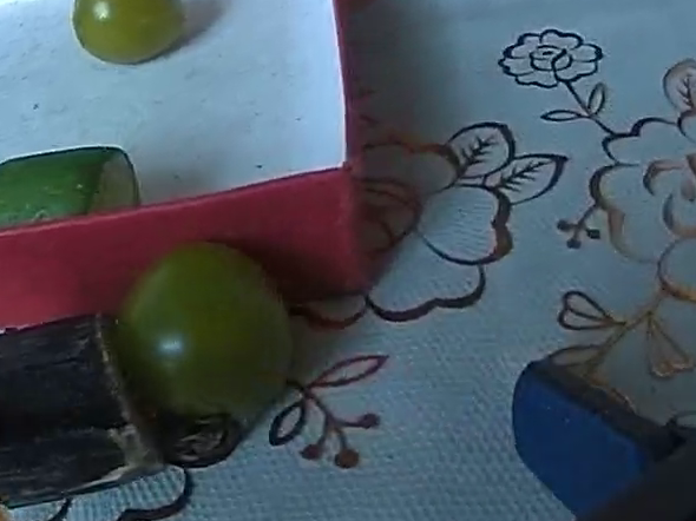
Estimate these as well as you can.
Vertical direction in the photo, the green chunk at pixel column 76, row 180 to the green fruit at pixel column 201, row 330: down.
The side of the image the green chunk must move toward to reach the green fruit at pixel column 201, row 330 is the right.
